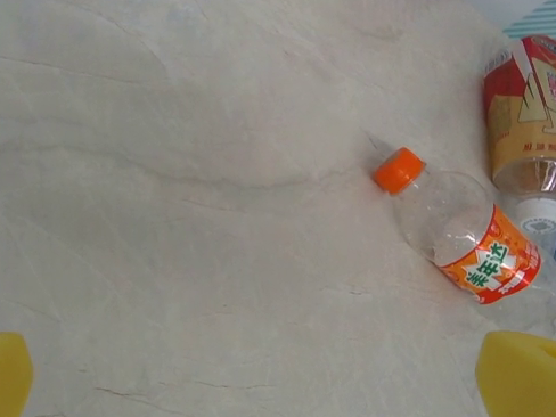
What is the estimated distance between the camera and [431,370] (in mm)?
295

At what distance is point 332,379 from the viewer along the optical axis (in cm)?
25.2

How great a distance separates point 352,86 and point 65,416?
27.9 cm

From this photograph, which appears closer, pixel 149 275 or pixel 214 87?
pixel 149 275

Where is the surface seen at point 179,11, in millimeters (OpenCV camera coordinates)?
(-62, -123, 271)

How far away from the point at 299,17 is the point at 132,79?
0.151m

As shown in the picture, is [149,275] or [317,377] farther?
[317,377]

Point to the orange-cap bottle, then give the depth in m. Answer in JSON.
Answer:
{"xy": [467, 247], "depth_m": 0.289}

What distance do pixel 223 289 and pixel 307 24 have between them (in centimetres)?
21.4

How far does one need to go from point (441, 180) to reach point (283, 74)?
0.127 m

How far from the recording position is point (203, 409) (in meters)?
0.209

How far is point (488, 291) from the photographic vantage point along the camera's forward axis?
0.301 meters

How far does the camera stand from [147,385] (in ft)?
0.651

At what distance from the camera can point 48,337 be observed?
7.16 inches

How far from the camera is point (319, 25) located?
342 mm

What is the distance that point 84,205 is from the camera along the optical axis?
0.674 feet

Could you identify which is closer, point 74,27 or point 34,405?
point 34,405

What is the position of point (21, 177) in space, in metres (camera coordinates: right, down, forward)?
(-0.116, -0.014, 0.193)
